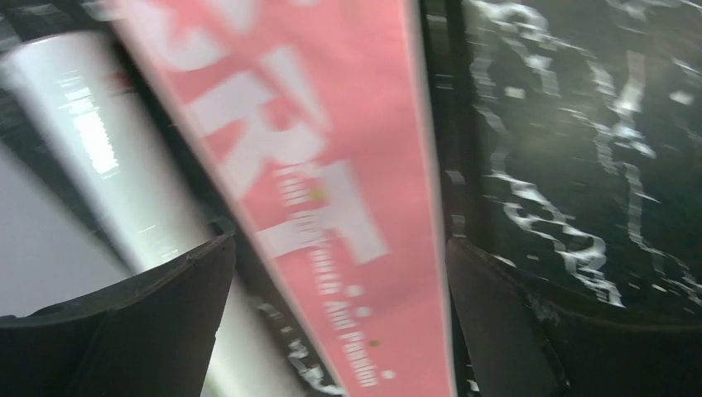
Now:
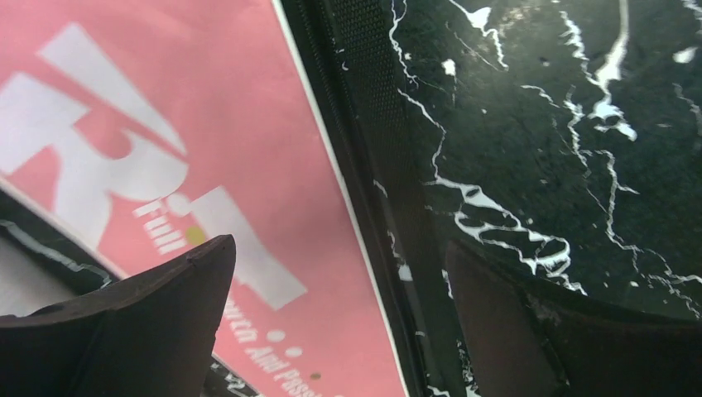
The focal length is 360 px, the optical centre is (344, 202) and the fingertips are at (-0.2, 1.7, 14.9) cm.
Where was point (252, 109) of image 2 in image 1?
[379, 106]
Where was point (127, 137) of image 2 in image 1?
[291, 118]
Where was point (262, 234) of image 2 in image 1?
[365, 199]
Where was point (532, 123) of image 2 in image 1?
[571, 137]
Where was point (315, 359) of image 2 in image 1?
[378, 324]
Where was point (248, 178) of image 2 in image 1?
[365, 155]
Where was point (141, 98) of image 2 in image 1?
[311, 92]
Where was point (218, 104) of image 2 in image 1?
[358, 101]
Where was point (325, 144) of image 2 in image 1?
[420, 136]
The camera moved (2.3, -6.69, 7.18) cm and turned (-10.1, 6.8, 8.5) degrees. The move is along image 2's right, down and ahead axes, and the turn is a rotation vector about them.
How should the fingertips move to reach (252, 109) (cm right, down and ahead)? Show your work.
In image 1: (379, 106)
Lens distortion: small
Corrected for the turn = (379, 106) rotated by (10.1, -6.8, -8.5) degrees = (317, 33)
Disparity in y = 33 − 109 = -76 px
Pixels from centre = 33 − 202 = -169 px
Depth = (focal length × move down − pixels from centre × move ahead) / disparity = (360 × (-6.69) − (-169) × 7.18) / (-76) = (-2408.4 − (-1213.42)) / (-76) = -1194.98 / (-76) = 15.7 cm
Right of the camera = (x − centre x) × depth / focal length = (252 − 344) × 15.7 / 360 = -4.0 cm
Down from the camera = (y − centre y) × depth / focal length = (109 − 202) × 15.7 / 360 = -4.1 cm
From the fingertips = (right, down, depth) − fingertips = (-4.0, -4.1, 15.7) − (-0.2, 1.7, 14.9) = (-3.8, -5.8, 0.8) cm
Between the fingers? no
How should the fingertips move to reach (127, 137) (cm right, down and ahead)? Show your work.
In image 1: (291, 118)
Lens distortion: small
Corrected for the turn = (291, 118) rotated by (10.1, -6.8, -8.5) degrees = (224, 57)
Disparity in x = 224 − 127 = 97 px
Pixels from centre = 224 − 344 = -120 px
Depth = (focal length × move right − pixels from centre × move ahead) / disparity = (360 × 2.3 − (-120) × 7.18) / 97 = (828 − (-861.6)) / 97 = 1689.6 / 97 = 17.4 cm
Right of the camera = (x − centre x) × depth / focal length = (127 − 344) × 17.4 / 360 = -10.5 cm
Down from the camera = (y − centre y) × depth / focal length = (137 − 202) × 17.4 / 360 = -3.1 cm
From the fingertips = (right, down, depth) − fingertips = (-10.5, -3.1, 17.4) − (-0.2, 1.7, 14.9) = (-10.3, -4.8, 2.5) cm
Between the fingers? no
